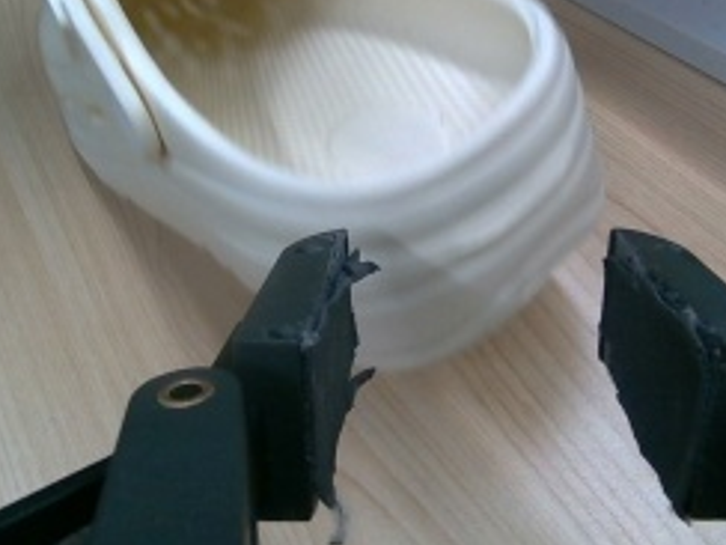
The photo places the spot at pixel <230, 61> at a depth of 20.6 cm.
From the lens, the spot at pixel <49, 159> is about 28.6 cm away.
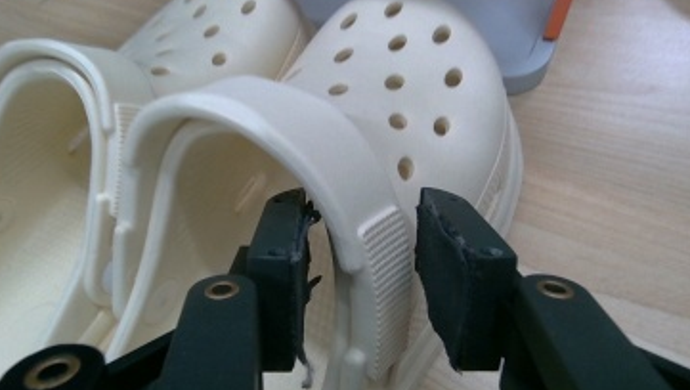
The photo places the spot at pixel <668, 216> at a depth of 17.4 cm.
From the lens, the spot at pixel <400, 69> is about 15.5 cm away.
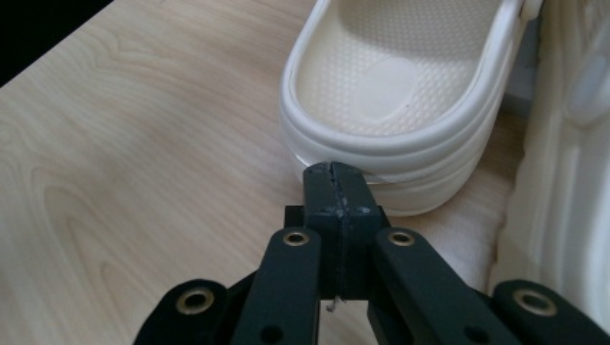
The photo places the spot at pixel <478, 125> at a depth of 9.9 cm.
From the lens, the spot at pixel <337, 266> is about 8.0 cm away.
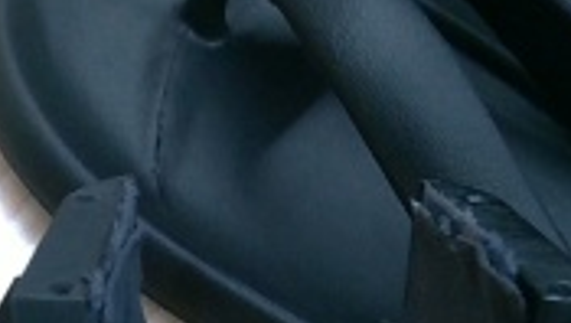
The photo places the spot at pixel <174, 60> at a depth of 18.2 cm.
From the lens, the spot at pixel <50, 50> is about 16.7 cm away.
